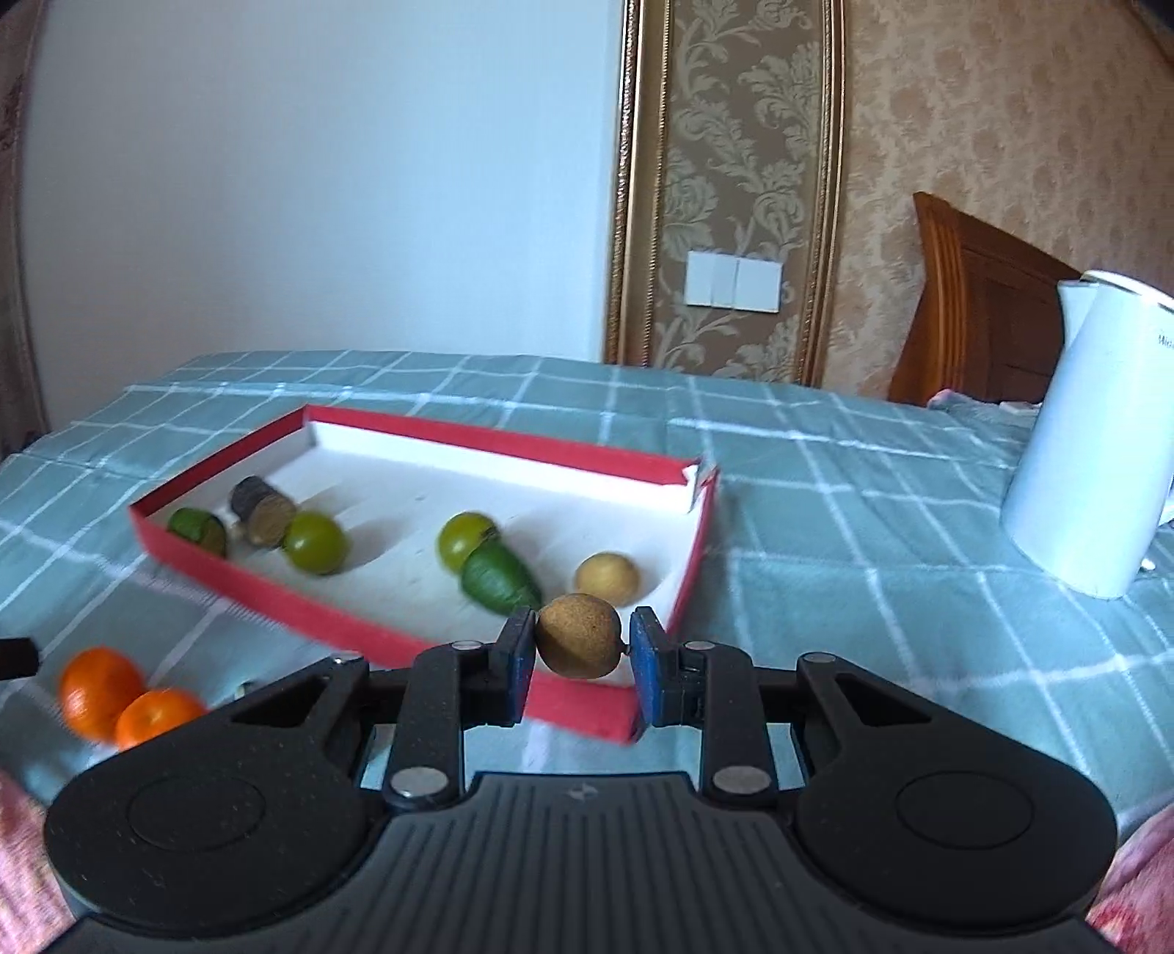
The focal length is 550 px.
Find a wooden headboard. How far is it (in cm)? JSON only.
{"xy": [988, 332], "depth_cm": 86.8}
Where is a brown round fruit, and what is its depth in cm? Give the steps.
Location: (577, 637)
Opposite edges: (579, 594), (579, 678)
Span in the image = 678 - 594 = 84 px
Real span: about 2.1 cm
Distance = focal length * real span / span in the image = 550 * 2.1 / 84 = 13.8 cm
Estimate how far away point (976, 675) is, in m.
0.22
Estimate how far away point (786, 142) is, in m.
0.73
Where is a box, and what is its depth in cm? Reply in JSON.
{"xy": [389, 475], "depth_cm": 36.5}
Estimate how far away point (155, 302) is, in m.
0.74
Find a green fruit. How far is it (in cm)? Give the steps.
Location: (495, 577)
Opposite edges: (480, 604), (522, 563)
Span in the image = sqrt((522 - 480)^2 + (604 - 563)^2) = 59 px
Real span: about 2.7 cm
Distance = focal length * real span / span in the image = 550 * 2.7 / 59 = 25.2 cm
